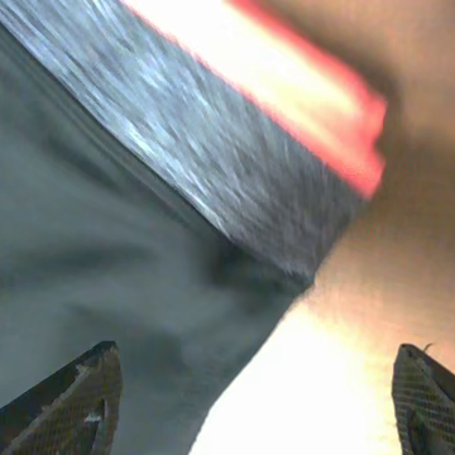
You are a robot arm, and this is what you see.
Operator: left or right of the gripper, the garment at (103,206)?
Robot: left
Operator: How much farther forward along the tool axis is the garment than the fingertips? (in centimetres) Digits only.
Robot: 9.6
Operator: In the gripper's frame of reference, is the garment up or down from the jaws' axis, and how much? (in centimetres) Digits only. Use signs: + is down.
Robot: -0.4
